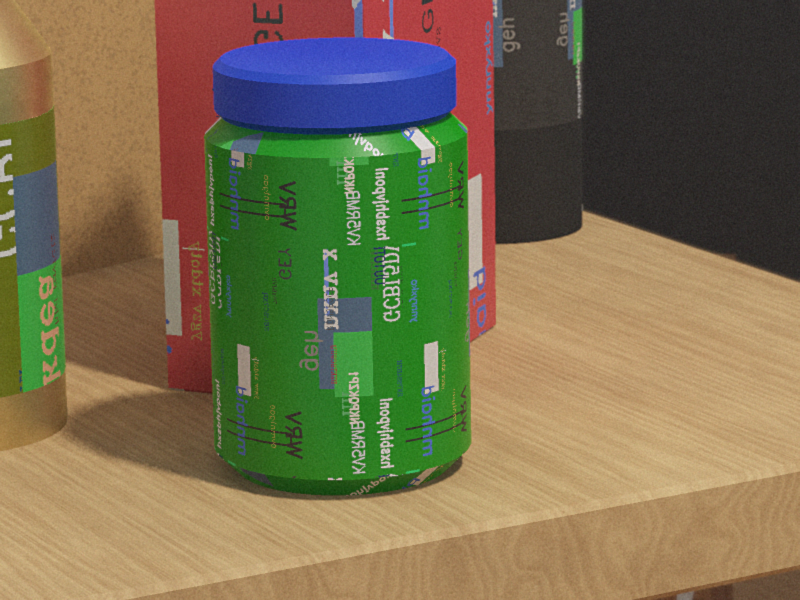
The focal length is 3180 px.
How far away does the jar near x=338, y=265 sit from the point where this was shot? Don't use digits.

Thirty-one inches

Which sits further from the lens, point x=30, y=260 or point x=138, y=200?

Point x=138, y=200

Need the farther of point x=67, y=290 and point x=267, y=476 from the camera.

Point x=67, y=290

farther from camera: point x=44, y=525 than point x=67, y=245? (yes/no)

No

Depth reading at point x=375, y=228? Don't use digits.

Thirty-one inches

